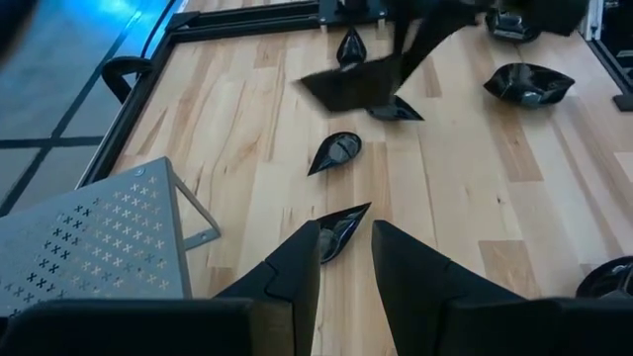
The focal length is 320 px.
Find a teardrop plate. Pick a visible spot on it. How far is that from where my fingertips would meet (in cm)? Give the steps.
Where the fingertips would meet: at (348, 237), depth: about 11.0 cm
Teardrop plate: at (340, 232), depth: about 34.9 cm
Forward = object depth - fingertip depth = 34.9 - 11.0 = 23.9 cm
Right of the fingertips: about 1.4 cm
Down from the fingertips: about 3.7 cm
Total distance = sqrt(forward^2 + right^2 + down^2) = sqrt(23.9^2 + 1.4^2 + 3.7^2) = 24.2 cm
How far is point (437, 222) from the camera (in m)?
0.36
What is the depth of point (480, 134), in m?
0.42
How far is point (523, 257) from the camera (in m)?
0.32
